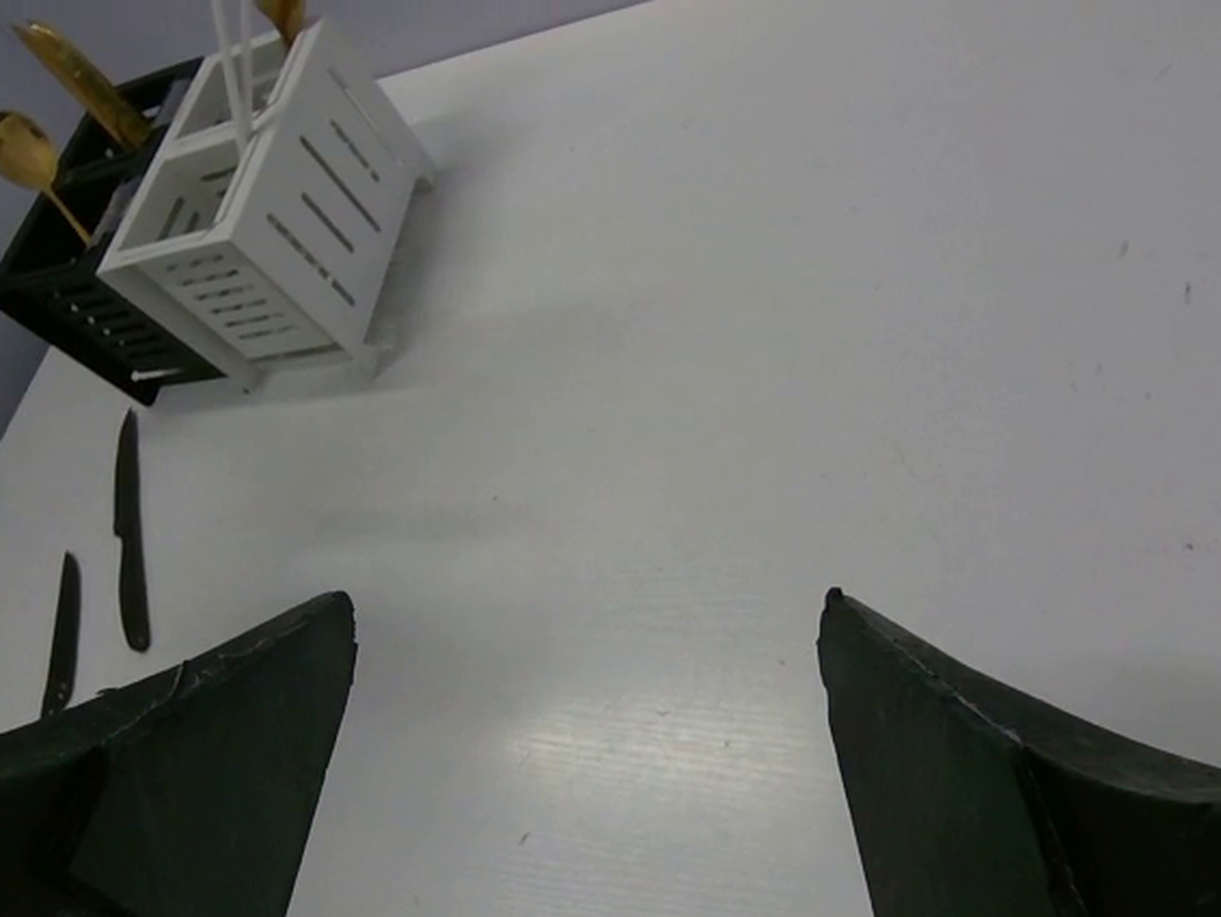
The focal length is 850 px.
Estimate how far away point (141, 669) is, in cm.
51.7
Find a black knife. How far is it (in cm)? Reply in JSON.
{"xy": [128, 454], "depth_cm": 61.6}
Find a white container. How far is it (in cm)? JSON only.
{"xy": [257, 257], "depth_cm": 46.5}
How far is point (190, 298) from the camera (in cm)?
50.9
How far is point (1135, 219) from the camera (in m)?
0.395
